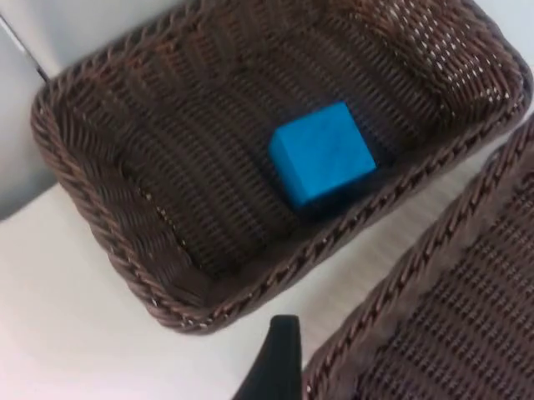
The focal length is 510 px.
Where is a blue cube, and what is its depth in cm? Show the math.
Position in the image: (319, 153)
Endpoints: (279, 173), (361, 135)
Apparent size = √((361 - 279)² + (173 - 135)²) = 90 px
True size ≈ 6.1 cm
Distance = focal length · true size / apparent size = 510 · 6.1 / 90 = 34.6 cm
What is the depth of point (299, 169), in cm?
31.5
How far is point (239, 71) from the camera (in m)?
0.388
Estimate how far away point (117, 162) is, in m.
0.362
